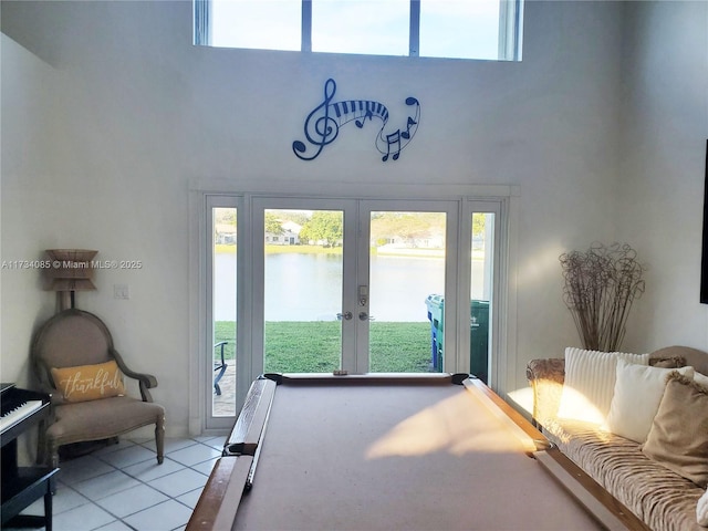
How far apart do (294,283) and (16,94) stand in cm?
230

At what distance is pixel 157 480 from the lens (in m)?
3.19

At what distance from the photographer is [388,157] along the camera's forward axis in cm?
395

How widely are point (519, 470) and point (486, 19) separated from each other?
3753 mm

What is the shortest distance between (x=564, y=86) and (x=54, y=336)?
4.39m

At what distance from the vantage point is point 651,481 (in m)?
2.35

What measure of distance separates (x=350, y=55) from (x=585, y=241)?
248 cm

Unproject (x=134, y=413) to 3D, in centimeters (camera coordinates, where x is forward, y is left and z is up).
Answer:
(332, 149, -100)

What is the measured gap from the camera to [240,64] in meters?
3.83

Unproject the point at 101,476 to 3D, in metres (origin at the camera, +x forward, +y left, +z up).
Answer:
(3.24, 1.68, -1.40)

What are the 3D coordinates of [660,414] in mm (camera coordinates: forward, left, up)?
(2600, -1635, -792)

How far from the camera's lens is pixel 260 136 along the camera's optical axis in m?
3.87

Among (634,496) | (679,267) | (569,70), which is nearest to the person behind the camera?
(634,496)

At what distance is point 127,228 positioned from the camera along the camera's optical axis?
12.5ft

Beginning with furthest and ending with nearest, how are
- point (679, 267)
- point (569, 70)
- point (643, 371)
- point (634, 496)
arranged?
point (569, 70)
point (679, 267)
point (643, 371)
point (634, 496)

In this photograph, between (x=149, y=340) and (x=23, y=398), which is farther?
(x=149, y=340)

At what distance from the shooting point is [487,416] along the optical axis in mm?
2219

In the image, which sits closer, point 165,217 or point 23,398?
point 23,398

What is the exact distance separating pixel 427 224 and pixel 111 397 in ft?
8.99

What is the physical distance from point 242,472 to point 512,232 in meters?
3.12

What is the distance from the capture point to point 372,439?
194cm

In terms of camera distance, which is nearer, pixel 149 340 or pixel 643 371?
pixel 643 371

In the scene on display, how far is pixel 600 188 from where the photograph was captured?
4105mm
